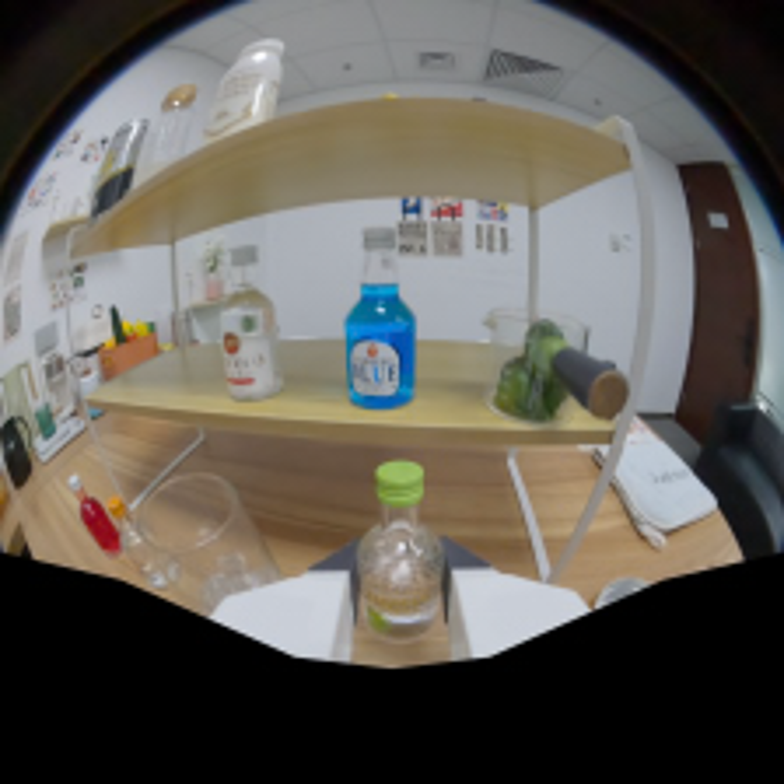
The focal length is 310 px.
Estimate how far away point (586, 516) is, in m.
0.164
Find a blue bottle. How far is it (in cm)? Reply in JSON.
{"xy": [379, 330], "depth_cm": 15.3}
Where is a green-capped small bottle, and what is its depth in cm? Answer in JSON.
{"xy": [411, 572], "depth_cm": 9.5}
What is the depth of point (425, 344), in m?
0.317
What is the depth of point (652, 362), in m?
1.791
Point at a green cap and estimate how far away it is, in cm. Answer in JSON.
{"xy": [397, 484], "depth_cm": 9.4}
